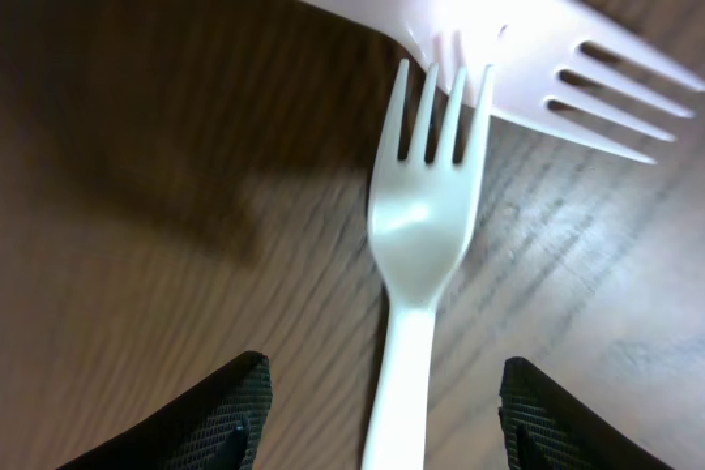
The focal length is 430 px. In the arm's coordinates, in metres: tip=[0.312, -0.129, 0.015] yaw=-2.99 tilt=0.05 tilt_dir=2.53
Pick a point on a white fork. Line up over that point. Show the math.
White fork: at (422, 195)
Spot straight below the gripper: (379, 311)
Offset right in the picture ≈ 0.010 m
Offset up in the picture ≈ 0.038 m
Picture right, in the arm's axes = (cos(yaw), sin(yaw)) = (cos(-2.99), sin(-2.99)) = (-0.989, -0.151)
Picture up, in the arm's axes = (-sin(yaw), cos(yaw)) = (0.151, -0.989)
Move = offset right * picture right + offset up * picture up = 0.010 * (-0.989, -0.151) + 0.038 * (0.151, -0.989) = (-0.004, -0.039) m
Target = tip + move = (0.312, -0.129) + (-0.004, -0.039) = (0.308, -0.168) m
Distance to move = sqrt((-0.004)^2 + (-0.039)^2) = 0.039 m
Lined up before moving (within 0.02 m)? 0.039 >= 0.02, so no
